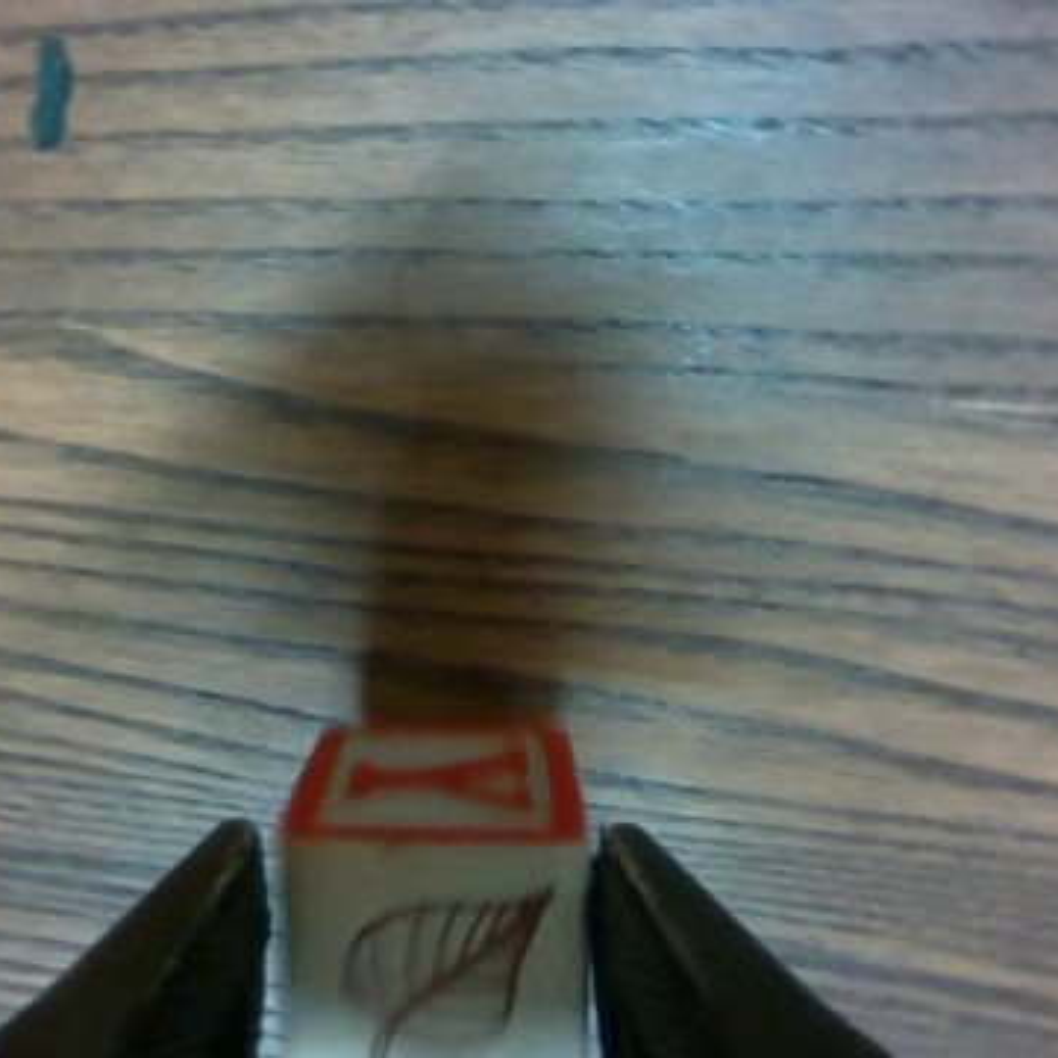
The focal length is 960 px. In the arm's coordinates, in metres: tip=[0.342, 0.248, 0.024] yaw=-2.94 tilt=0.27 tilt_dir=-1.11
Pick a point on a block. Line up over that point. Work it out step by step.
Block: pixel (436, 827)
Going straight down, the gripper lands at: (421, 874)
Gap right in the image ≈ 0.003 m
Gap up in the image ≈ 0.008 m
Image right, in the arm's axes = (cos(yaw), sin(yaw)) = (cos(-2.94), sin(-2.94)) = (-0.980, -0.200)
Image up, in the arm's axes = (-sin(yaw), cos(yaw)) = (0.200, -0.980)
Move = gap right * image right + gap up * image up = 0.003 * (-0.980, -0.200) + 0.008 * (0.200, -0.980) = (-0.001, -0.008) m
Goal = tip + move = (0.342, 0.248) + (-0.001, -0.008) = (0.341, 0.240) m
Length of the move = sqrt((-0.001)^2 + (-0.008)^2) = 0.008 m
Lined up already (within 0.02 m)? 0.008 < 0.02, so yes
